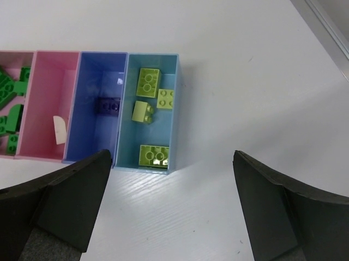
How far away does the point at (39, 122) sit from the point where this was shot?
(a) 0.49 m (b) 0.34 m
(b) 0.34 m
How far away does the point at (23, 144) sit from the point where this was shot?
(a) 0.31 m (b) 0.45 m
(a) 0.31 m
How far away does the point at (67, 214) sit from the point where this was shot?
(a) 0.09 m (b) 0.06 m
(a) 0.09 m
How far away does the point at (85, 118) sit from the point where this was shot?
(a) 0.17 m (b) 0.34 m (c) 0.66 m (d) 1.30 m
(b) 0.34 m
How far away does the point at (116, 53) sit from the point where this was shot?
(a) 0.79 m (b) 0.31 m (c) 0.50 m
(b) 0.31 m
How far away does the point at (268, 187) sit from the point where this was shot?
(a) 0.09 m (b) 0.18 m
(a) 0.09 m
